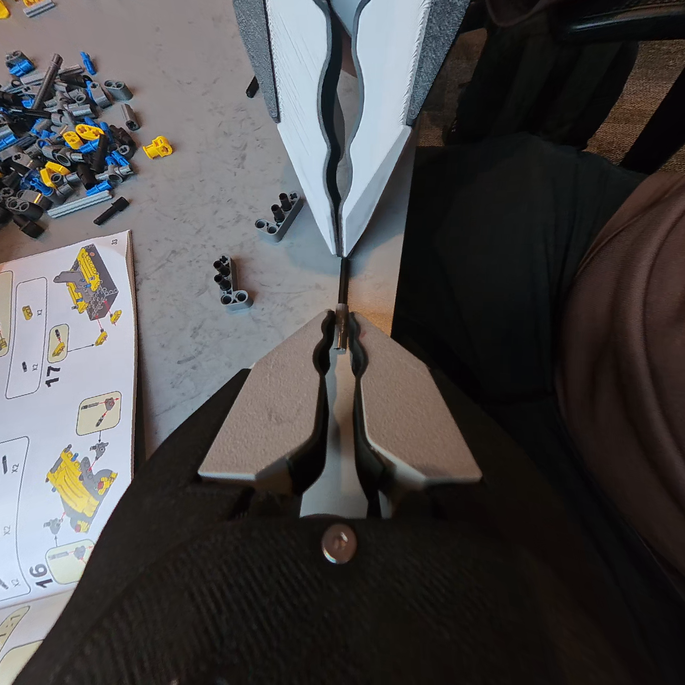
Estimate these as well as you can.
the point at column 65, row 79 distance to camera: 20.7 cm
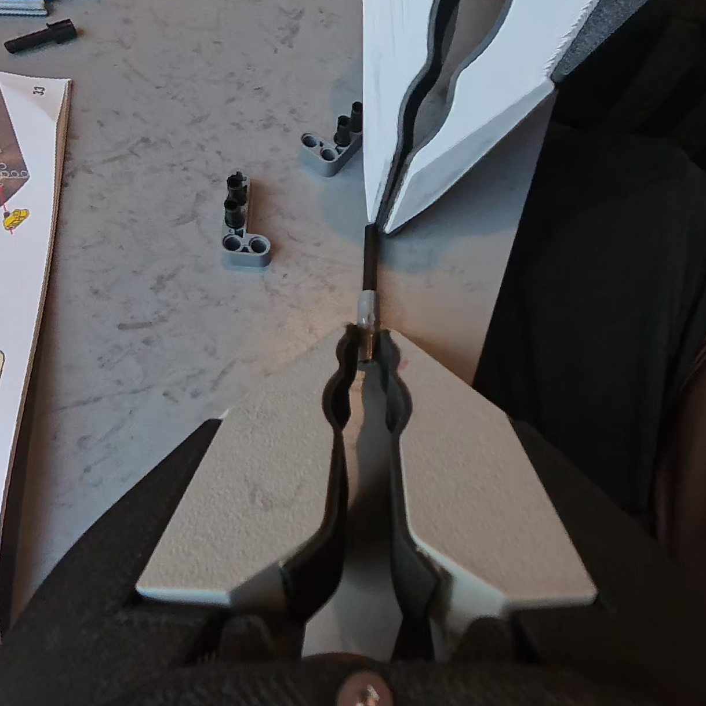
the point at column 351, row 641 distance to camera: 12.6 cm
